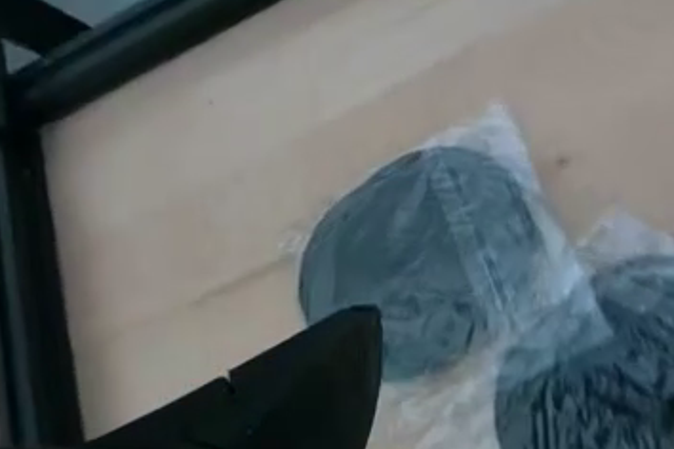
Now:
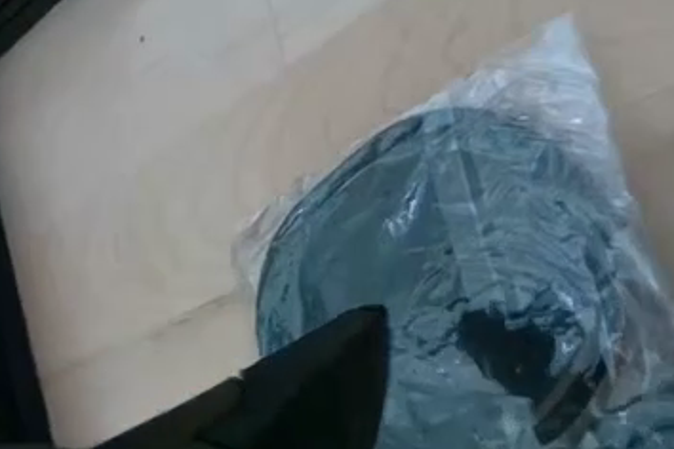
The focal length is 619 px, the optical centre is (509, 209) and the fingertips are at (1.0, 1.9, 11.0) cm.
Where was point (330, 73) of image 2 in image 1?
[357, 127]
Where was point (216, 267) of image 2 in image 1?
[257, 250]
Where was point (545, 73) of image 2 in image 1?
[490, 127]
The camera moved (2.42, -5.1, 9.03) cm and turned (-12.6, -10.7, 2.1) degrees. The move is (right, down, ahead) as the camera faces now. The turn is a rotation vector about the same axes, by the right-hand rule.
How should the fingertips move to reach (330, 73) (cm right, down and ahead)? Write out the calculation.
Same point in image 1: (357, 127)
Lens distortion: small
With the camera's turn undone = (357, 127) rotated by (12.6, 10.7, -2.1) degrees = (466, -10)
Disparity in x = 466 − 330 = 136 px
Pixels from centre = 466 − 509 = -43 px
Depth = (focal length × move right − pixels from centre × move ahead) ÷ disparity = (619 × 2.42 − (-43) × 9.03) ÷ 136 = (1497.98 − (-388.29)) ÷ 136 = 1886.27 ÷ 136 = 13.9 cm
Right of the camera = (x − centre x) × depth ÷ focal length = (330 − 509) × 13.9 ÷ 619 = -4.0 cm
Down from the camera = (y − centre y) × depth ÷ focal length = (73 − 209) × 13.9 ÷ 619 = -3.1 cm
From the fingertips = (right, down, depth) − fingertips = (-4.0, -3.1, 13.9) − (1.0, 1.9, 11.0) = (-5.0, -5.0, 2.9) cm
Would closing now pinch that exact spot? no
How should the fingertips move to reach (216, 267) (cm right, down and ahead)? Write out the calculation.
Same point in image 1: (257, 250)
Lens distortion: small
With the camera's turn undone = (257, 250) rotated by (12.6, 10.7, -2.1) degrees = (382, 121)
Disparity in x = 382 − 216 = 166 px
Pixels from centre = 382 − 509 = -127 px
Depth = (focal length × move right − pixels from centre × move ahead) ÷ disparity = (619 × 2.42 − (-127) × 9.03) ÷ 166 = (1497.98 − (-1146.81)) ÷ 166 = 2644.79 ÷ 166 = 15.9 cm
Right of the camera = (x − centre x) × depth ÷ focal length = (216 − 509) × 15.9 ÷ 619 = -7.5 cm
Down from the camera = (y − centre y) × depth ÷ focal length = (267 − 209) × 15.9 ÷ 619 = 1.5 cm
From the fingertips = (right, down, depth) − fingertips = (-7.5, 1.5, 15.9) − (1.0, 1.9, 11.0) = (-8.5, -0.4, 4.9) cm
Would closing now pinch that exact spot? no
